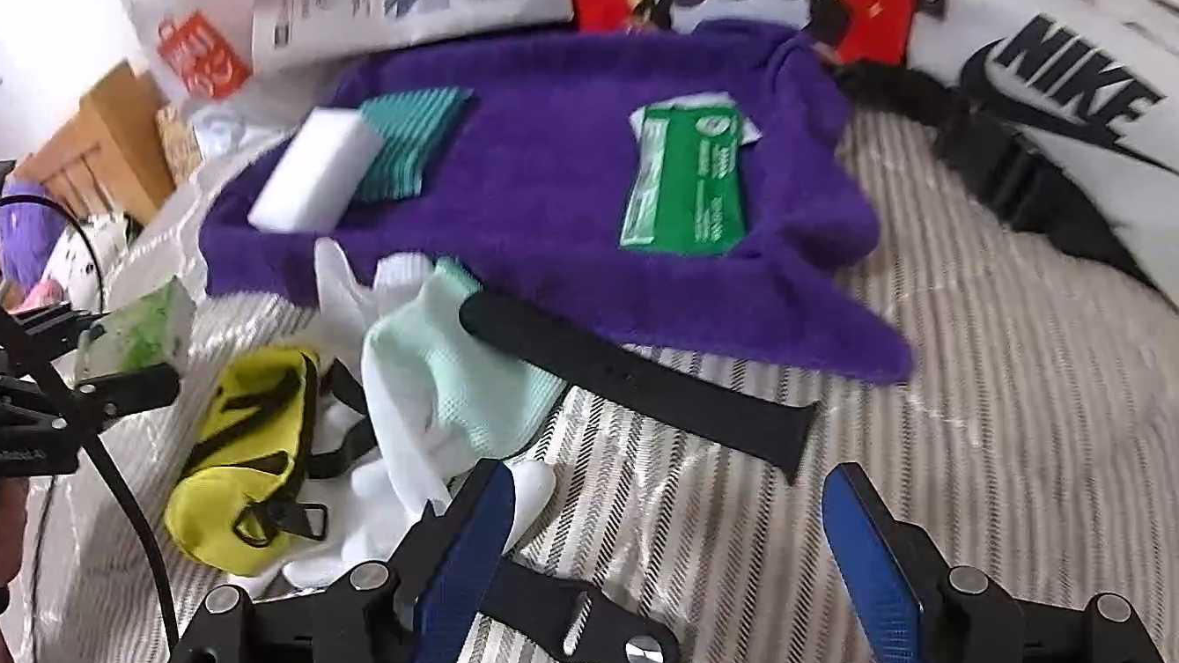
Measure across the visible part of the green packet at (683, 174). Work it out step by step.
True span ≈ 5.0 cm
Endpoints: (638, 174), (738, 176)
Span in the image = √((738 − 638)² + (176 − 174)²) = 100 px
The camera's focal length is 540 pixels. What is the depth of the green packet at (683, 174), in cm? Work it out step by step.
Distance from the camera = focal length × true span / span in the image = 540 × 5.0 / 100 = 27.0 cm
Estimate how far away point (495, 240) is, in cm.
20.1
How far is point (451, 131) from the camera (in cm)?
31.8
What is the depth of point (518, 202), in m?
0.265
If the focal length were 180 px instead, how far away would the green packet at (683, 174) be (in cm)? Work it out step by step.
Distance from the camera = focal length × true span / span in the image = 180 × 5.0 / 100 = 9.0 cm
